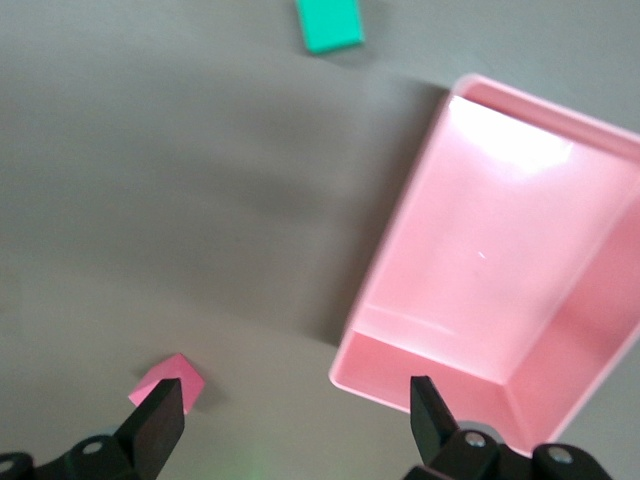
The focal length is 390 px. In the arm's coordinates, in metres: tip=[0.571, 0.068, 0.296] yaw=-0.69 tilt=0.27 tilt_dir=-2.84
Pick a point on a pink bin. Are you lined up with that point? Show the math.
Pink bin: pixel (501, 290)
Going straight down, the gripper lands at: (348, 208)
Gap right in the picture ~ 0.181 m
Gap up in the picture ~ -0.095 m
Picture right, in the arm's axes = (cos(yaw), sin(yaw)) = (cos(-0.69), sin(-0.69)) = (0.771, -0.637)
Picture up, in the arm's axes = (-sin(yaw), cos(yaw)) = (0.637, 0.771)
Move = gap right * picture right + gap up * picture up = 0.181 * (0.771, -0.637) + (-0.095) * (0.637, 0.771) = (0.079, -0.189) m
Goal = tip + move = (0.571, 0.068) + (0.079, -0.189) = (0.650, -0.121) m
Distance to move = sqrt(0.079**2 + (-0.189)**2) = 0.205 m
Lined up (within 0.02 m)? 0.205 >= 0.02, so no
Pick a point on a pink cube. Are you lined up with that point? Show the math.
Pink cube: pixel (176, 367)
Going straight down, the gripper lands at: (348, 208)
Gap right in the picture ~ -0.232 m
Gap up in the picture ~ -0.226 m
Picture right, in the arm's axes = (cos(yaw), sin(yaw)) = (cos(-0.69), sin(-0.69)) = (0.771, -0.637)
Picture up, in the arm's axes = (-sin(yaw), cos(yaw)) = (0.637, 0.771)
Move = gap right * picture right + gap up * picture up = -0.232 * (0.771, -0.637) + (-0.226) * (0.637, 0.771) = (-0.323, -0.026) m
Goal = tip + move = (0.571, 0.068) + (-0.323, -0.026) = (0.248, 0.042) m
Distance to move = sqrt((-0.323)**2 + (-0.026)**2) = 0.324 m
Lined up (within 0.02 m)? 0.324 >= 0.02, so no
